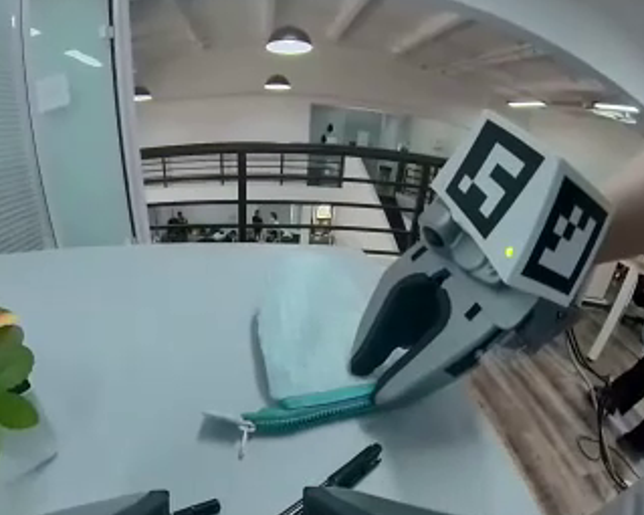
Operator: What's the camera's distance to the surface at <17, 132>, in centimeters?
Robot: ~73.9 centimeters.
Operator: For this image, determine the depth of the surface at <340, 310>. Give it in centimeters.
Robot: ~30.4 centimeters.
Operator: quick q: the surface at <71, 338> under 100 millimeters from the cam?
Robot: Nope.
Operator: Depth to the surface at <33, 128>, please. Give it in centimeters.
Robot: ~80.8 centimeters.
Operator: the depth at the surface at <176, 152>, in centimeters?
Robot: ~214.9 centimeters.
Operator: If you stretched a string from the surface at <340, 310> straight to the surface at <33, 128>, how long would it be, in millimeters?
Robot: ~1283 millimeters.
